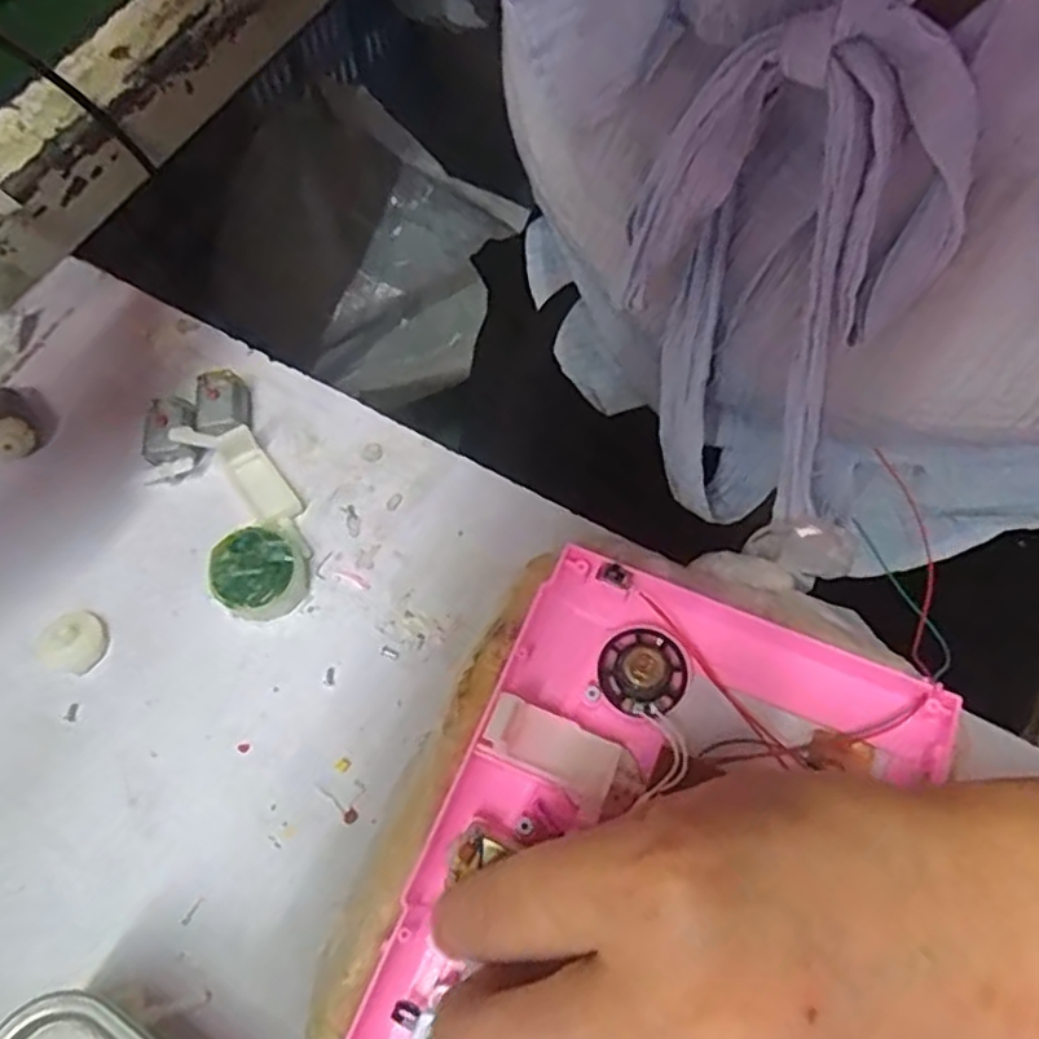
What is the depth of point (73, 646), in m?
0.293
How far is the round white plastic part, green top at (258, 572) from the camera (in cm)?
30.2
